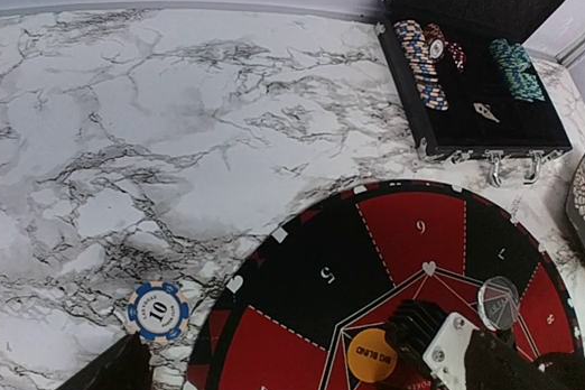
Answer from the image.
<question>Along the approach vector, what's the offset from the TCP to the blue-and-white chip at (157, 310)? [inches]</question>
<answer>~3.7 in.</answer>
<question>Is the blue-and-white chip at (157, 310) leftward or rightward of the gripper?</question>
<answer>Left.</answer>
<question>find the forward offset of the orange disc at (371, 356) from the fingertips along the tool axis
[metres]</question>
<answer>~0.136 m.</answer>
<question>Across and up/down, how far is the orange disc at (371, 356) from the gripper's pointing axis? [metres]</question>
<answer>0.058 m right, 0.189 m down.</answer>
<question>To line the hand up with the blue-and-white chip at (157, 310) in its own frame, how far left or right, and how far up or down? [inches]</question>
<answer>3.7 in left, 3.5 in down.</answer>
